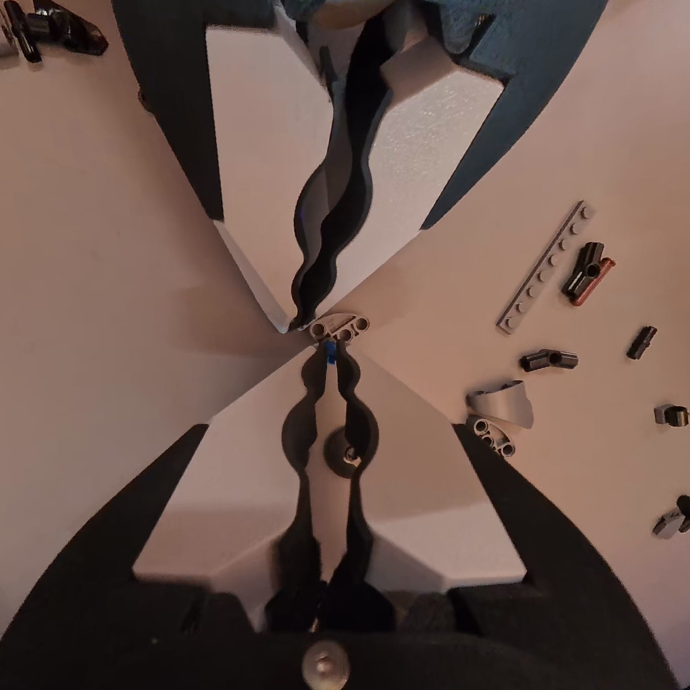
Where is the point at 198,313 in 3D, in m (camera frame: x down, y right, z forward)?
(-0.012, -0.060, 0.164)

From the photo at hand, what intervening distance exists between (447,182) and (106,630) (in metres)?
0.119

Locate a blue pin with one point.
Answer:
(331,353)

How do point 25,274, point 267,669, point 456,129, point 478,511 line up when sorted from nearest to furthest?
1. point 267,669
2. point 478,511
3. point 456,129
4. point 25,274

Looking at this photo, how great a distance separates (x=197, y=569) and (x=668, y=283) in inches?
9.18

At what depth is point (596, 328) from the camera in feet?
0.644

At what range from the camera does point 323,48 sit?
0.160 metres

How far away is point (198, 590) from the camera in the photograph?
2.25 inches

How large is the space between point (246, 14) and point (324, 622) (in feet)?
0.701

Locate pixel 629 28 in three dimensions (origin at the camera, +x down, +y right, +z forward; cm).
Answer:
(-13.0, 11.8, 18.9)

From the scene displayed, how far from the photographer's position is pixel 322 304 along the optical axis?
142 millimetres

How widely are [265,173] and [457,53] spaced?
46 mm

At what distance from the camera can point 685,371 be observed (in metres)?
0.206

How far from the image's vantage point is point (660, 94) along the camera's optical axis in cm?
19.3

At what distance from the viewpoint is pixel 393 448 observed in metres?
0.086

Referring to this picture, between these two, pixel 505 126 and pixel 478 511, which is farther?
pixel 505 126

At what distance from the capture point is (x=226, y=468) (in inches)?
3.12

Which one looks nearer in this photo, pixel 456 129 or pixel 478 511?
pixel 478 511
